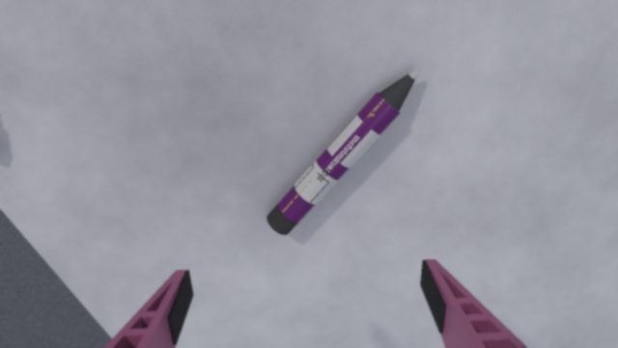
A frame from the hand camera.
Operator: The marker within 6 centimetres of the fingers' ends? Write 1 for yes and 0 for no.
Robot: 0
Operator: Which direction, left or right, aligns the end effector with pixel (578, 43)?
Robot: right
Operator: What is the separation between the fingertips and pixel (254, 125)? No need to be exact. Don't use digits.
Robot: twelve centimetres
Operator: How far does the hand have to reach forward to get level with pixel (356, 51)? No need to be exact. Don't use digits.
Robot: twelve centimetres
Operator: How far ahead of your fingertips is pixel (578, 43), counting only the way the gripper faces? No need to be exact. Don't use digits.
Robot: eleven centimetres
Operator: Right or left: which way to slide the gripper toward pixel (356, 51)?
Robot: right
